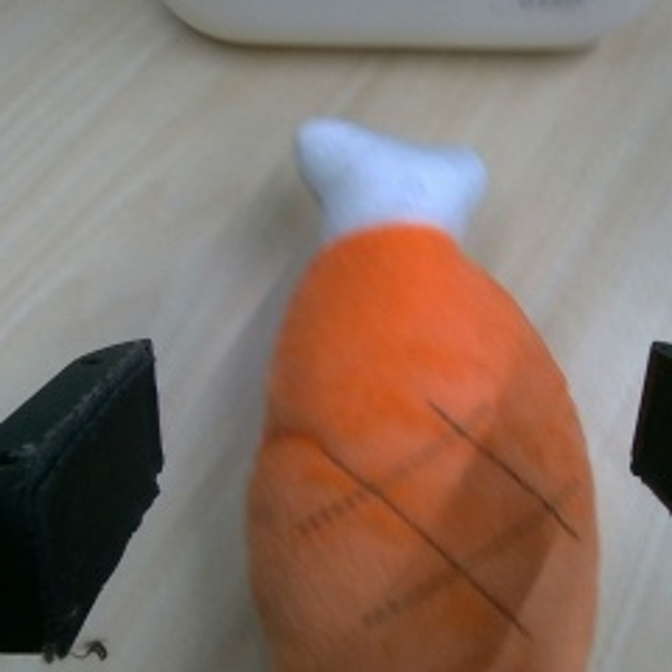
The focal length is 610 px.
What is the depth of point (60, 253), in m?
0.180
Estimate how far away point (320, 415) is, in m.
0.120
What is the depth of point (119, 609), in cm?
15.2
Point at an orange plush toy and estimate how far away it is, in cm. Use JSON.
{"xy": [424, 544], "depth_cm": 11.0}
